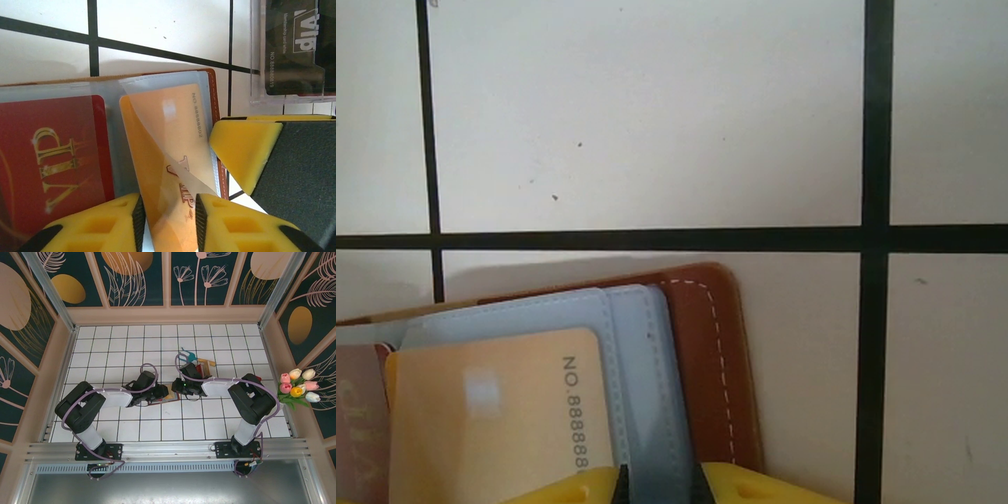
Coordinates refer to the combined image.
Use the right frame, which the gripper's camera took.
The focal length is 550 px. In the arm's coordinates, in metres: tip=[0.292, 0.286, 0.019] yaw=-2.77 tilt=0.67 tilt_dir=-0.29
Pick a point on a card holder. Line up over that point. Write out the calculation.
Card holder: pixel (725, 369)
Going straight down, the gripper lands at: (664, 493)
Error right in the image ≈ 0.008 m
Error up in the image ≈ 0.020 m
Image right, in the arm's axes = (cos(yaw), sin(yaw)) = (cos(-2.77), sin(-2.77)) = (-0.932, -0.363)
Image up, in the arm's axes = (-sin(yaw), cos(yaw)) = (0.363, -0.932)
Move = error right × image right + error up × image up = 0.008 × (-0.932, -0.363) + 0.020 × (0.363, -0.932) = (0.000, -0.022) m
Target = tip + move = (0.292, 0.286) + (0.000, -0.022) = (0.292, 0.264) m
Distance to move = √(0.000² + (-0.022)²) = 0.022 m
Lined up before moving (within 0.02 m)? 0.022 ≥ 0.02, so no
